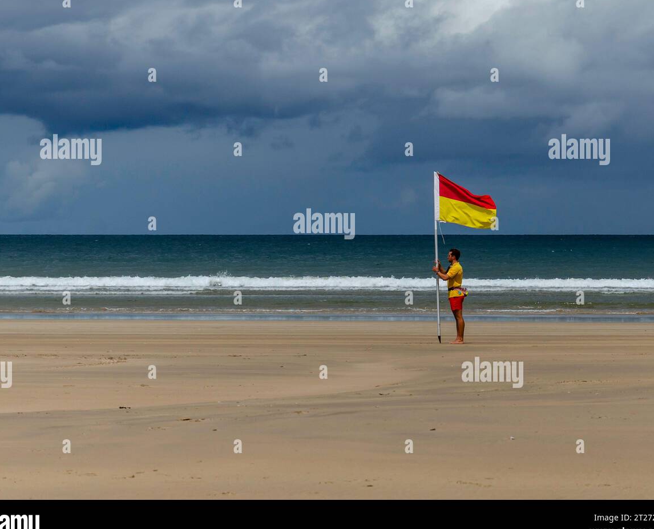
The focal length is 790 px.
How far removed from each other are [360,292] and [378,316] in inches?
405

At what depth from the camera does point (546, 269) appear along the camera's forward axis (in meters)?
54.2

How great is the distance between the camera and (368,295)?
1262 inches

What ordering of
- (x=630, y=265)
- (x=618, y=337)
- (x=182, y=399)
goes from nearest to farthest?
(x=182, y=399) < (x=618, y=337) < (x=630, y=265)

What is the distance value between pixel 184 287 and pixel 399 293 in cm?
1070

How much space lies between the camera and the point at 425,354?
556 inches

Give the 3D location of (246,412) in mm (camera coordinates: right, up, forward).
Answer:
(-882, -1622, 8706)

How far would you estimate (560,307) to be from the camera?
27074mm

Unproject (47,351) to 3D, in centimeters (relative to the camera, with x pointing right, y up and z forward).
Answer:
(-525, -163, 1486)

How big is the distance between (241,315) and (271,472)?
17788 millimetres

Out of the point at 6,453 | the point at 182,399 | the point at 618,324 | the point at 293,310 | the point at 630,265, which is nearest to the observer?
the point at 6,453

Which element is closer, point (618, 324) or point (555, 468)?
point (555, 468)

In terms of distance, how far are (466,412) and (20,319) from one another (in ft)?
56.1

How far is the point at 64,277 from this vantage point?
148 feet

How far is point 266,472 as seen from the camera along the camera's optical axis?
622 centimetres

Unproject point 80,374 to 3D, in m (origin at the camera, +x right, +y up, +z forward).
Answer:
(-3.67, -1.63, 11.75)

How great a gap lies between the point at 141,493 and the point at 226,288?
31.2 m

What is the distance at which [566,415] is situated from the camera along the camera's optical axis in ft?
27.6

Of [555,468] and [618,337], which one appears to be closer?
[555,468]

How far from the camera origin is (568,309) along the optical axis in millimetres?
26199

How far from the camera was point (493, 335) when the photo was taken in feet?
58.8

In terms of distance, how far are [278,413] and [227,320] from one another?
45.0ft

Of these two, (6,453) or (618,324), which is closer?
(6,453)
